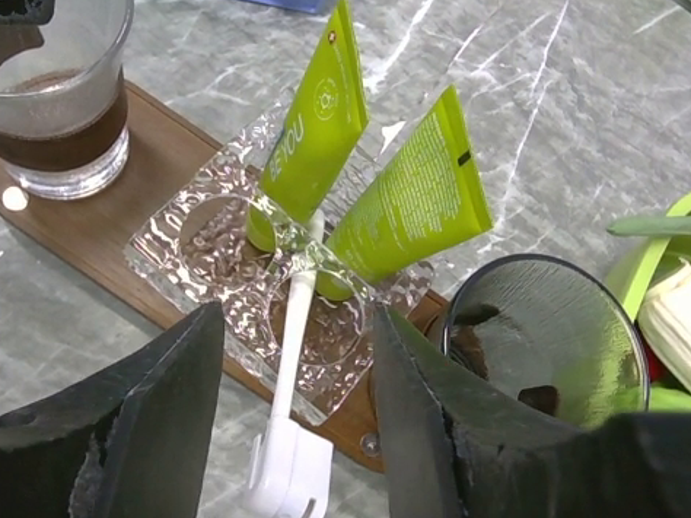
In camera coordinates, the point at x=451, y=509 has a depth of 66mm.
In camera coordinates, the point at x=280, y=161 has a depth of 225mm.
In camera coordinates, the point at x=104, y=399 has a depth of 83mm.
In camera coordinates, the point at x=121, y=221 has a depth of 291mm.
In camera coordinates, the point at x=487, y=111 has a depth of 408mm.
